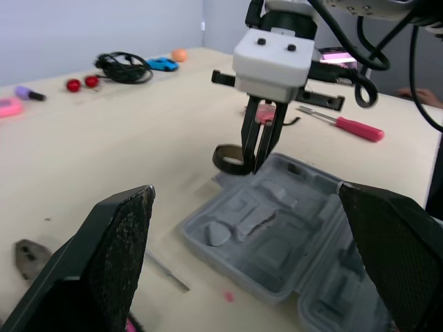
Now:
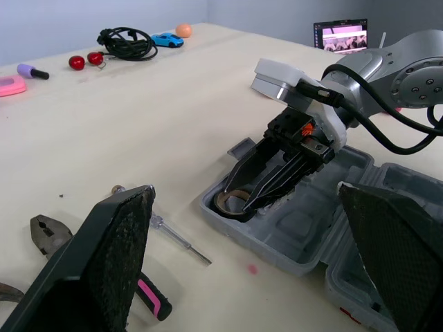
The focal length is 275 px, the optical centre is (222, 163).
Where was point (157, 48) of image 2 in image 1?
[152, 71]
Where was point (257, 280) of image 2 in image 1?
[233, 308]
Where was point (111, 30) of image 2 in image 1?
[107, 55]
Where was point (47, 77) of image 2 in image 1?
[44, 99]
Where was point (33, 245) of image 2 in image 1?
[15, 269]
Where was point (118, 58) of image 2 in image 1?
[114, 81]
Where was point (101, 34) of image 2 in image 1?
[98, 59]
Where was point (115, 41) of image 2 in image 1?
[111, 65]
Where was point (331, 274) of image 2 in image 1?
[303, 304]
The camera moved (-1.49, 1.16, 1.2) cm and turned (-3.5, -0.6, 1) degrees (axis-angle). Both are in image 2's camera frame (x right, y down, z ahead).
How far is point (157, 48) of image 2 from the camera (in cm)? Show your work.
In image 1: (152, 71)
Lens distortion: small
Corrected for the turn = (152, 71) rotated by (3.5, 0.6, -1) degrees = (152, 53)
Parallax in x = 152 - 157 = -5 px, too small to triangulate
Depth ≈ 70.1 cm
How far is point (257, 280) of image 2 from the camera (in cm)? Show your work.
In image 1: (233, 308)
Lens distortion: small
Corrected for the turn = (233, 308) rotated by (3.5, 0.6, -1) degrees = (238, 287)
Parallax in x = 238 - 257 = -19 px
Pixels from centre = 238 - 222 = 16 px
Depth = (focal length × move right - pixels from centre × move ahead) / parallax = (275 × (-1.49) - 16 × 1.2) / (-19) = (-409.75 - 19.2) / (-19) = -428.95 / (-19) = 22.6 cm
